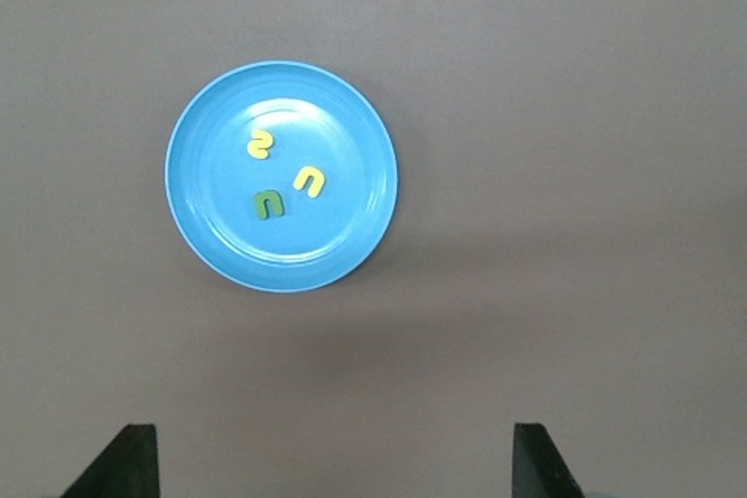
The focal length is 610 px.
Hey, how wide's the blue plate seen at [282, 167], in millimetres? About 197 mm across.
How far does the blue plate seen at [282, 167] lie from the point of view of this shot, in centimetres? It's 52.8 cm away.
